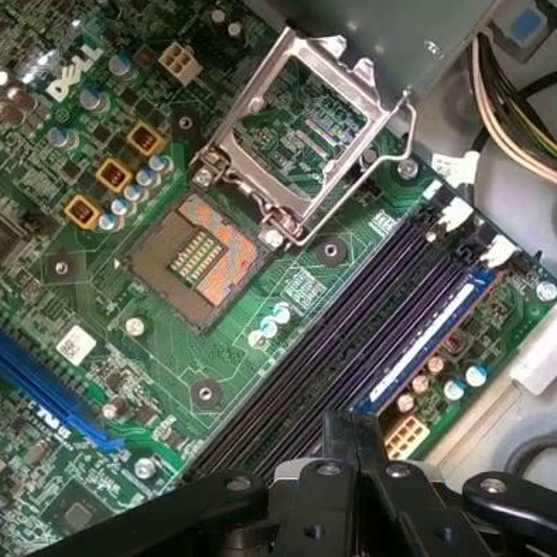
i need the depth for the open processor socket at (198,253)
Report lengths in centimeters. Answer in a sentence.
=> From the viewpoint of this photo, the open processor socket at (198,253) is 21.8 centimeters away.
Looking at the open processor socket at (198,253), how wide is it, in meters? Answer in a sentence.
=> A grasp on the open processor socket at (198,253) requires a jaw opening of about 0.041 meters.
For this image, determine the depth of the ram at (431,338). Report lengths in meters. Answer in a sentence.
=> Looking through the camera, the ram at (431,338) is about 0.192 meters away.
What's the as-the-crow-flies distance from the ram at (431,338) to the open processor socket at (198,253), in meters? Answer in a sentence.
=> The vector from the ram at (431,338) to the open processor socket at (198,253) has a length of 0.094 meters.
